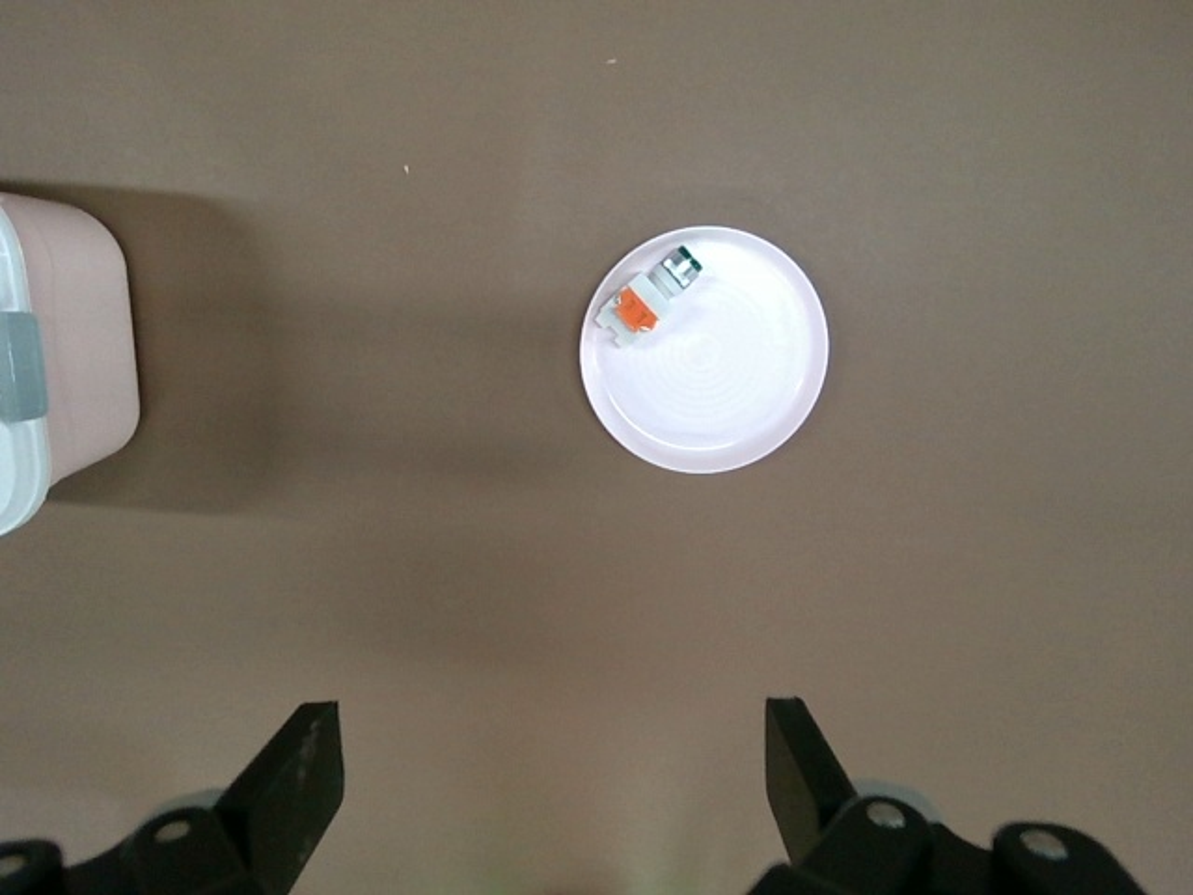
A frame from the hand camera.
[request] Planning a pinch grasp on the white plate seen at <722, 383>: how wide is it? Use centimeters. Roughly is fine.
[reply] about 19 centimeters
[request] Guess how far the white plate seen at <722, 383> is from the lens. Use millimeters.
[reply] about 559 millimeters
